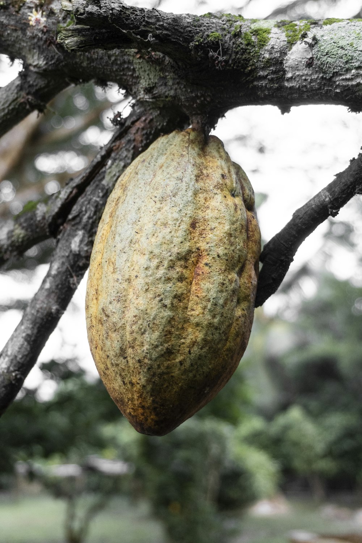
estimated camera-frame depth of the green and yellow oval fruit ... 41.0 centimetres
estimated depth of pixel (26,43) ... 53.5 centimetres
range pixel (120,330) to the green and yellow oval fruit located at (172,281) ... 4.1 centimetres
